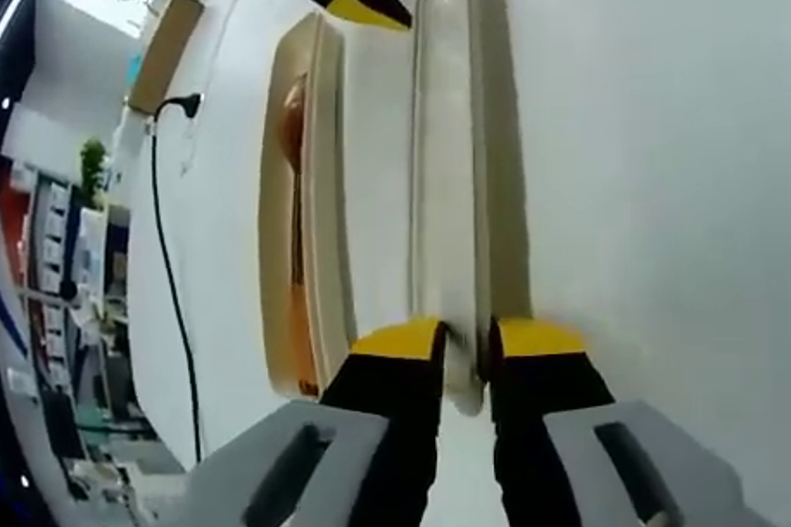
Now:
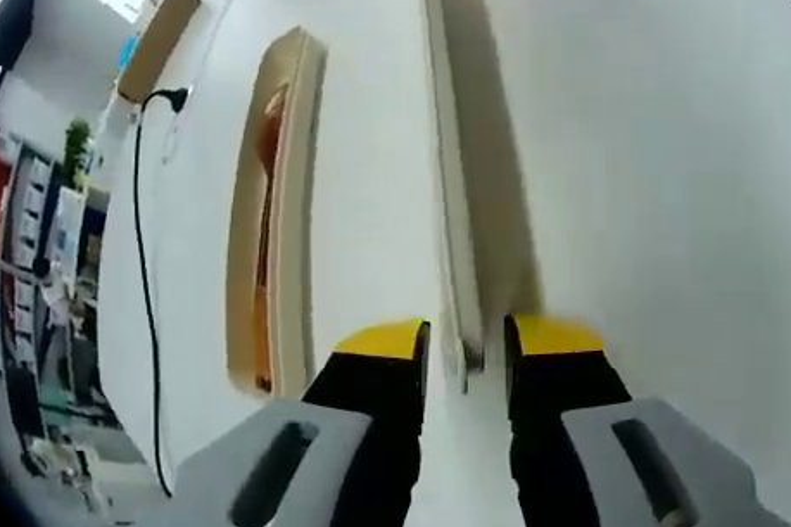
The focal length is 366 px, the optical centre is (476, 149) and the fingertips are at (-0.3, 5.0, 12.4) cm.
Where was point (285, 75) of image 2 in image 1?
[303, 64]
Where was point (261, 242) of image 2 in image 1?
[294, 241]
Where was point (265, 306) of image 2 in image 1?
[303, 308]
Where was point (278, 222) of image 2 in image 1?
[310, 218]
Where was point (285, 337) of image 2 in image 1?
[328, 338]
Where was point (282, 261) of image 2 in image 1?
[318, 259]
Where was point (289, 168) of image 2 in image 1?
[316, 162]
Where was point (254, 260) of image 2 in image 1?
[288, 259]
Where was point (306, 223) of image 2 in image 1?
[341, 217]
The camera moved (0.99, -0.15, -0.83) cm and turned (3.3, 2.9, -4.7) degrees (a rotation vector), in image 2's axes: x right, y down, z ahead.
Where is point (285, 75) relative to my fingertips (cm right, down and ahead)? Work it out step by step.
In image 1: (303, 64)
Lens distortion: too large to triangulate
Depth by eye ≈ 23.6 cm
Right of the camera ≈ -13.8 cm
Down from the camera ≈ -5.4 cm
From the fingertips = (right, down, depth) − fingertips = (-13.8, -5.4, 23.6) − (-0.3, 5.0, 12.4) = (-13.5, -10.4, 11.2) cm
Between the fingers? no
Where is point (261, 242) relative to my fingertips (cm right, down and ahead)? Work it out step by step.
In image 1: (294, 241)
Lens distortion: too large to triangulate
Depth by eye ≈ 18.4 cm
Right of the camera ≈ -12.7 cm
Down from the camera ≈ 5.5 cm
From the fingertips = (right, down, depth) − fingertips = (-12.7, 5.5, 18.4) − (-0.3, 5.0, 12.4) = (-12.4, 0.5, 6.0) cm
Between the fingers? no
